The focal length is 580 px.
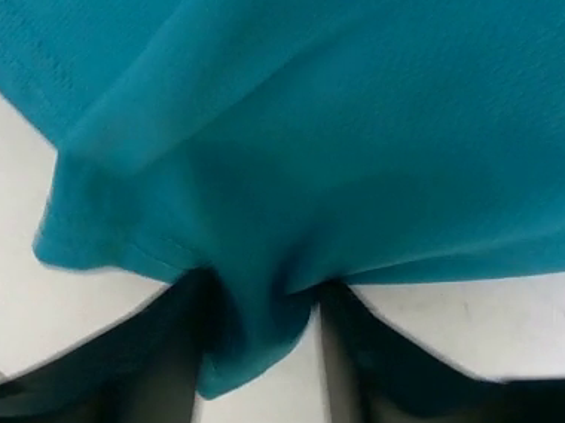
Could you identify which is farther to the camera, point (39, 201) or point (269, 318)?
point (39, 201)

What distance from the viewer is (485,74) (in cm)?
9.4

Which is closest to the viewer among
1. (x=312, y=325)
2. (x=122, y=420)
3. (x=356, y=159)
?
(x=122, y=420)

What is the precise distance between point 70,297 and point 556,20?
17.9 centimetres

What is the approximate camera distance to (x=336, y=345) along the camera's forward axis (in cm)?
10.1

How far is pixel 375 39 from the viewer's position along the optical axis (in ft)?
0.320

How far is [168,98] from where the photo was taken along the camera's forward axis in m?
0.114

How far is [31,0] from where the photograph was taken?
0.379ft

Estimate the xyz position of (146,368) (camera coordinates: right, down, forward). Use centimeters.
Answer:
(-2.0, 2.3, 8.4)

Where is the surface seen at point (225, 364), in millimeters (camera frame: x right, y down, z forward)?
(-15, 39, 149)

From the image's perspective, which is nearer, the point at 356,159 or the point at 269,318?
the point at 356,159

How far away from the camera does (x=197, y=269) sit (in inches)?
5.65

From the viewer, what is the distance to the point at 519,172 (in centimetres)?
10.3

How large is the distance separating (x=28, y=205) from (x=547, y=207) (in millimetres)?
147

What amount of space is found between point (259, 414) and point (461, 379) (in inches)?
5.76

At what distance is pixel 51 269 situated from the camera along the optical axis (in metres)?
0.200

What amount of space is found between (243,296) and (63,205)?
0.161 feet

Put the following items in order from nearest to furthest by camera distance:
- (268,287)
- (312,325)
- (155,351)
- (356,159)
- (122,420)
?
(122,420), (155,351), (356,159), (268,287), (312,325)

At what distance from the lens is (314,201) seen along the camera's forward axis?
122mm

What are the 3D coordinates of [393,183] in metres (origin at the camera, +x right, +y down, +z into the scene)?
(0.021, -0.005, 0.114)

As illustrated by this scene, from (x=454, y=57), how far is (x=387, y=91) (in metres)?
0.013

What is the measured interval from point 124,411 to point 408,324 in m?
0.096

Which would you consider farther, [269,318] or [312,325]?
[312,325]
